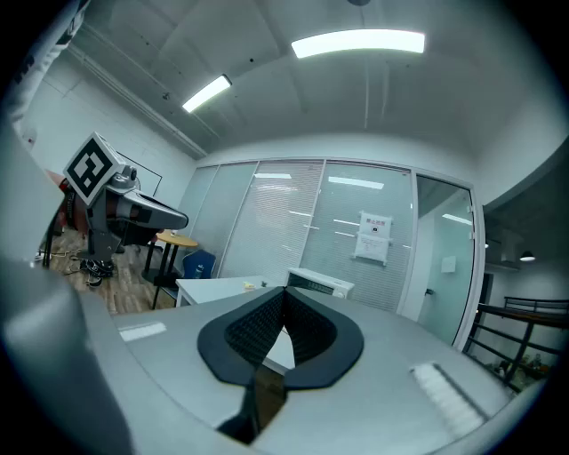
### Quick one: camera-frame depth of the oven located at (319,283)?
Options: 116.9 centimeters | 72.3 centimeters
72.3 centimeters

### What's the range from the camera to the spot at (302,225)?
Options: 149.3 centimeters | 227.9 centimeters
149.3 centimeters

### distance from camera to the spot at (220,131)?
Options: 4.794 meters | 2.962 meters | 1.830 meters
2.962 meters

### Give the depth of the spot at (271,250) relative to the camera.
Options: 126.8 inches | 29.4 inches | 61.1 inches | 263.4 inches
61.1 inches

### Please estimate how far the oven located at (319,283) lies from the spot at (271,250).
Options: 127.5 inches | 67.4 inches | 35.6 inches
35.6 inches

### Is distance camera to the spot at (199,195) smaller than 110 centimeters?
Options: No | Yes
No

